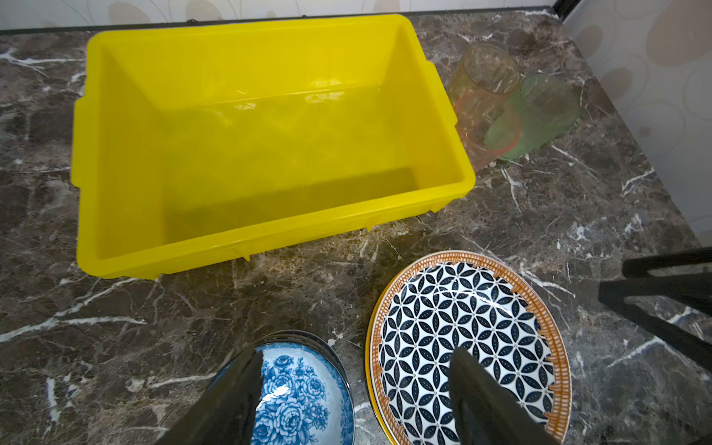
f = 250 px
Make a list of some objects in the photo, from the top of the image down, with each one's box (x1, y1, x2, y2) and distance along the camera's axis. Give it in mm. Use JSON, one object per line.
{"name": "yellow plastic bin", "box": [72, 15, 475, 278], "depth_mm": 333}
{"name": "black and white patterned plate", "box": [368, 252, 570, 445], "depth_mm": 295}
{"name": "blue floral plate", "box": [251, 331, 355, 445], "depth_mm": 229}

